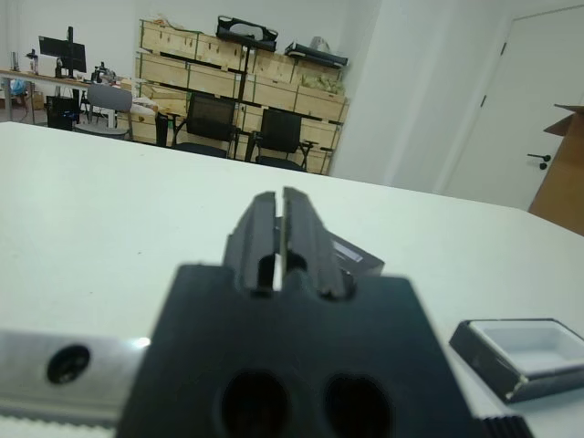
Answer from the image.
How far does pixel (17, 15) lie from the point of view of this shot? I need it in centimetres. About 265.7 centimetres.
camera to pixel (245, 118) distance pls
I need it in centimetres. About 281.5 centimetres.
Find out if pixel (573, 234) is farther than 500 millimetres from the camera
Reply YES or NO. YES.
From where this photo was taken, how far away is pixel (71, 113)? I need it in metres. About 2.798 metres.
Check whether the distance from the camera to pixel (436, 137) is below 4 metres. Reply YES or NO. YES.
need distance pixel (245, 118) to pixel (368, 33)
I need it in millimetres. About 1393 millimetres.
